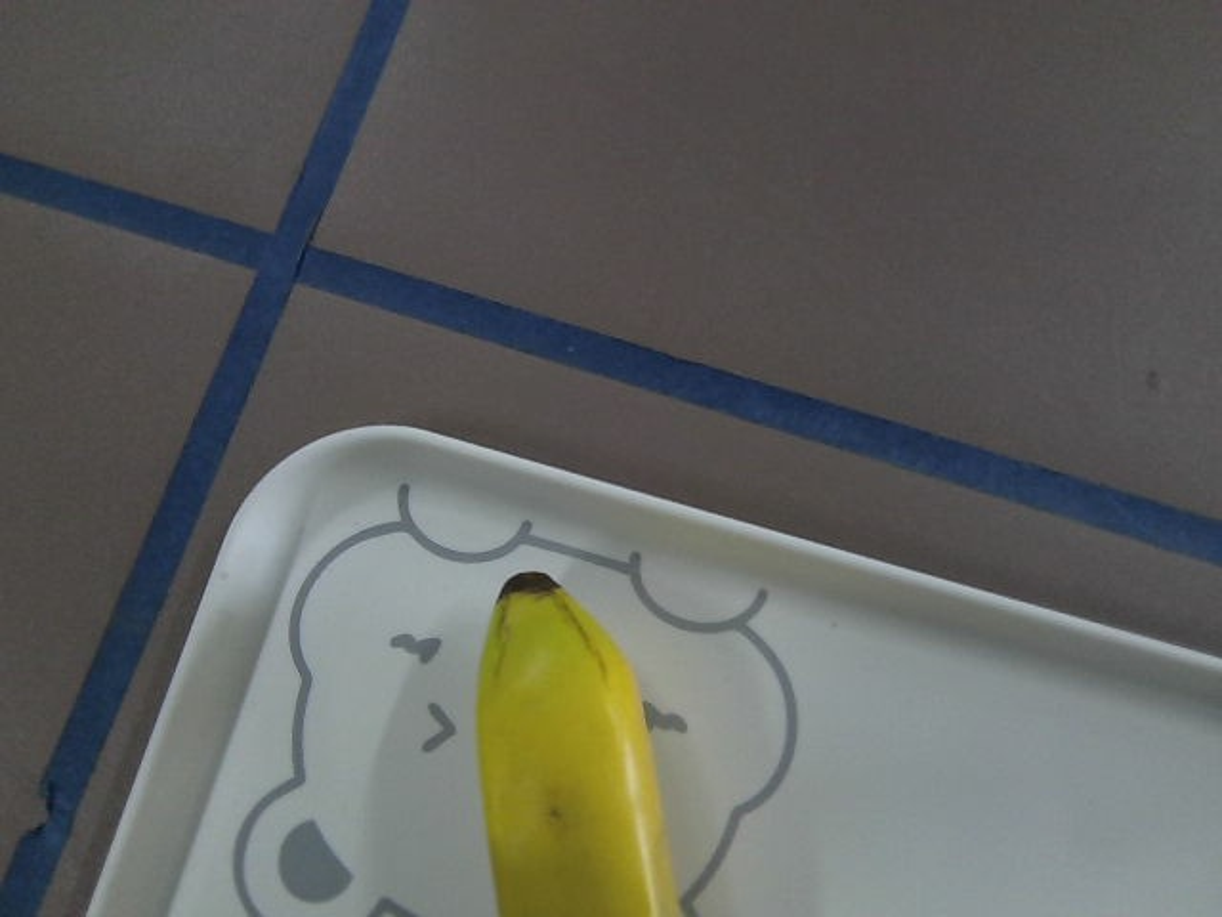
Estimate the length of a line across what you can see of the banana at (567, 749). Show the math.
Actual size ≈ 3.1 cm
Endpoints: (479, 764), (647, 737)
Apparent size = √((647 − 479)² + (764 − 737)²) = 170 px
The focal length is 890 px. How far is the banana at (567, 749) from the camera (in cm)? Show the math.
Depth = focal length × actual size / apparent size = 890 × 3.1 / 170 = 16.2 cm
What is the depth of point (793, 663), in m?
0.192
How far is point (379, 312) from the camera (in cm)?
21.1
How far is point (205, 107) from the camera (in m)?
0.223
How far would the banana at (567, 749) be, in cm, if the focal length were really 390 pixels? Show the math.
Depth = focal length × actual size / apparent size = 390 × 3.1 / 170 = 7.1 cm
